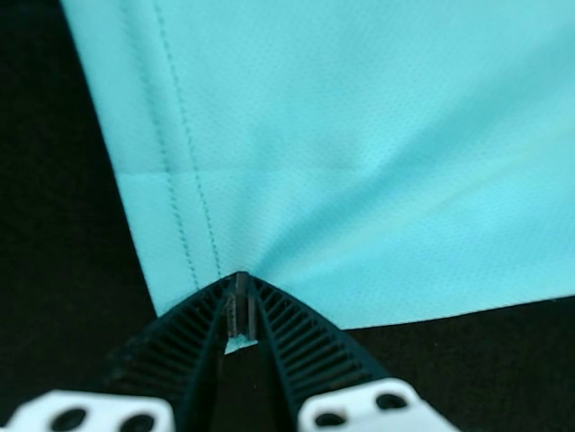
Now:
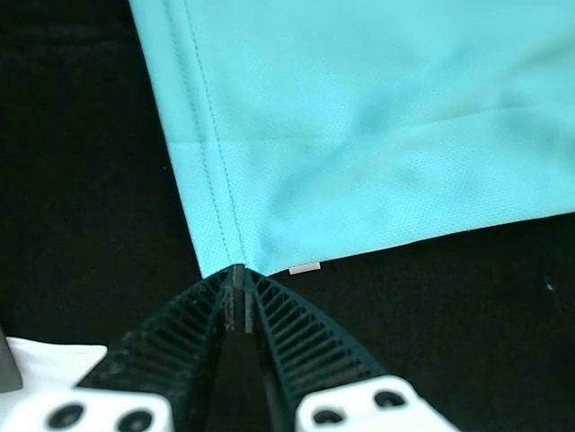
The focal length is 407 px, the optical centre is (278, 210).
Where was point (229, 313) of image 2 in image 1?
on the gripper
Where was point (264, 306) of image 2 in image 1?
on the gripper
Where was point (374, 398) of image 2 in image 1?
on the gripper
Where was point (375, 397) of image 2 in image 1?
on the gripper
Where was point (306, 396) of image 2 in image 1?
on the gripper
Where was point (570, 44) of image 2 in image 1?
out of view
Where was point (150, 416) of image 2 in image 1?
on the gripper
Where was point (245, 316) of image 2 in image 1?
on the gripper
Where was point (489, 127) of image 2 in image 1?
out of view
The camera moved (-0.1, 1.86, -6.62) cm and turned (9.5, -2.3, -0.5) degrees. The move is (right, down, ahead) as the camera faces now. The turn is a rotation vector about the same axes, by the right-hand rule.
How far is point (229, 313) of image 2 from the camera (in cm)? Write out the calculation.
Same point in image 1: it moves with the camera, so can't triangulate
Depth by eye ~ 11.5 cm
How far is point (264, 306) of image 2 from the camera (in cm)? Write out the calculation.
Same point in image 1: it moves with the camera, so can't triangulate
Depth by eye ~ 10.8 cm
